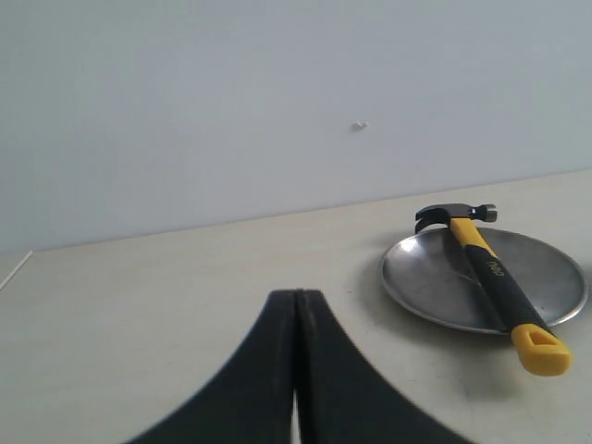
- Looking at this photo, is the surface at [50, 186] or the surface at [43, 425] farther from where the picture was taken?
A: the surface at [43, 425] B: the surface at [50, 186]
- B
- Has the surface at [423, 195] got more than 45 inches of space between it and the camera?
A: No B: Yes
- A
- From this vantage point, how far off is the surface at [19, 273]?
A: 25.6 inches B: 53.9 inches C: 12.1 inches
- A
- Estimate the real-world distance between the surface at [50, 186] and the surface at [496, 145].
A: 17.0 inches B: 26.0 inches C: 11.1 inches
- B
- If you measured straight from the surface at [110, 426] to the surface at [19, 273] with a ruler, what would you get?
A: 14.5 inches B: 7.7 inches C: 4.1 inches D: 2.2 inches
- A
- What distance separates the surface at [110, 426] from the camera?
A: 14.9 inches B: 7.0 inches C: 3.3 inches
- A
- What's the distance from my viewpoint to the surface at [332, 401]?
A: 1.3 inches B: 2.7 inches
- B
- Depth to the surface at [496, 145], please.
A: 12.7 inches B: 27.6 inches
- B
